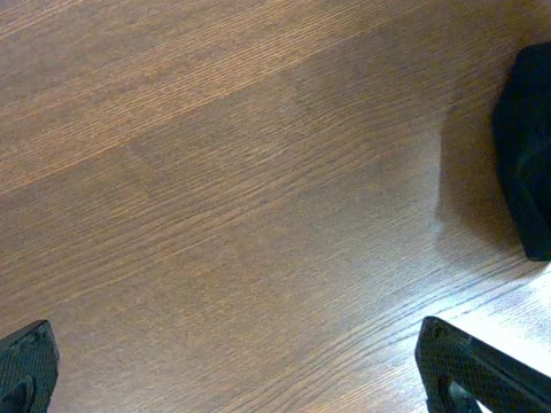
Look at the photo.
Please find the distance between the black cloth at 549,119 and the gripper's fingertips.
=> 34.2 centimetres.
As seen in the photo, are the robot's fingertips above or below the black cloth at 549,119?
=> Below.
